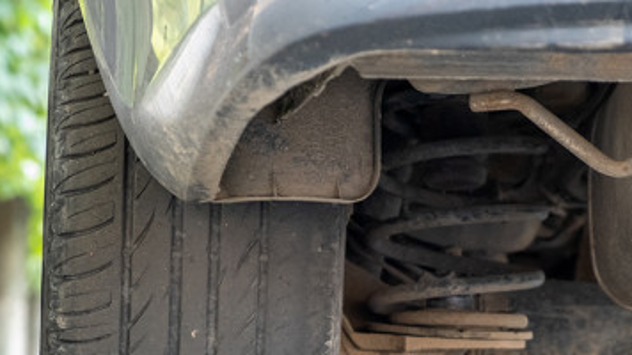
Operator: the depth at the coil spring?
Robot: Close to 1.4 meters.
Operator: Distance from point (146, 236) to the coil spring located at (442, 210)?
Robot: About 0.3 meters.
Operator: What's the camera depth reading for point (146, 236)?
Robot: Depth: 1.2 meters.
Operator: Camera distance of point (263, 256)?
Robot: The camera is 1.2 meters from point (263, 256).
